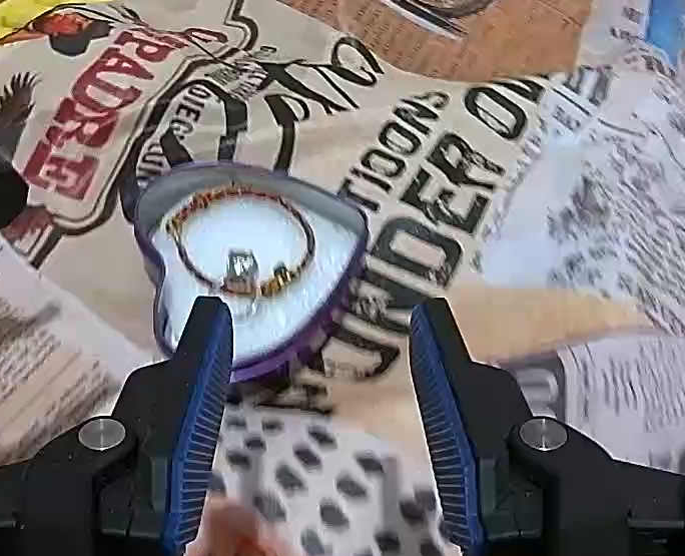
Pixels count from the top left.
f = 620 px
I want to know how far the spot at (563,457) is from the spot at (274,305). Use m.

I get 0.178 m.

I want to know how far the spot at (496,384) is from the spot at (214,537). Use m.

I get 0.124 m.

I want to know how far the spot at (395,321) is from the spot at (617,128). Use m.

I get 0.201 m.

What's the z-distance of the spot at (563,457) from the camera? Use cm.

Close to 7.8 cm.

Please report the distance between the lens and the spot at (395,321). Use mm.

It's roughly 274 mm from the lens.

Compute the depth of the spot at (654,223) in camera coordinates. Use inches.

The spot at (654,223) sits about 12.4 in away.

